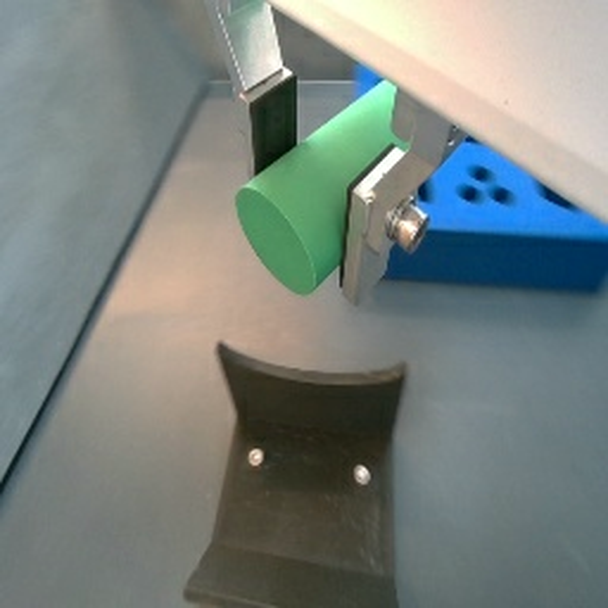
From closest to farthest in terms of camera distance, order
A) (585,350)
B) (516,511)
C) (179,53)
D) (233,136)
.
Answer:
(516,511) → (585,350) → (233,136) → (179,53)

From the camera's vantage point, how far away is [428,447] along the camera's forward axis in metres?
0.273

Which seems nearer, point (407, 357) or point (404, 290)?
point (407, 357)

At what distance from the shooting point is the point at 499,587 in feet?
0.748

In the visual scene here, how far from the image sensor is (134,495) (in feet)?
0.894

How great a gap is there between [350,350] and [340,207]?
0.206m

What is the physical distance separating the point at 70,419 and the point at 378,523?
0.254 meters

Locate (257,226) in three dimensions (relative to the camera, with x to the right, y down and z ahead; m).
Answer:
(-0.014, -0.021, 0.135)

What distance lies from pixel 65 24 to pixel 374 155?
0.476 m

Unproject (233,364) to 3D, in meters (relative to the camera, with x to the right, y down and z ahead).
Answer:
(-0.042, 0.030, 0.244)

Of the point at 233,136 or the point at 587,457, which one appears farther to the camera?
the point at 233,136

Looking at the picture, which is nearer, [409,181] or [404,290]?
[409,181]

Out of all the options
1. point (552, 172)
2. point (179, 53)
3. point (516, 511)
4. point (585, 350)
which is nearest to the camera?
point (552, 172)

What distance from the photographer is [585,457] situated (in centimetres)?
26.1

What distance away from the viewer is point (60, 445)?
0.969ft

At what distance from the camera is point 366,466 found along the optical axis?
26.3 cm

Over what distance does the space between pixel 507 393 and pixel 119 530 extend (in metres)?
0.300

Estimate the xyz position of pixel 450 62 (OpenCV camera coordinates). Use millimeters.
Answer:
(27, -32, 65)

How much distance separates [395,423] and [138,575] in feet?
0.624

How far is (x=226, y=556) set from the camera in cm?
23.4

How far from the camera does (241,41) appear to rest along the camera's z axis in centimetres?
11.9

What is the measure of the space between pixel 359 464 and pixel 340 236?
176 millimetres

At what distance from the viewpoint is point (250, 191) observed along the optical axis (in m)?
0.126
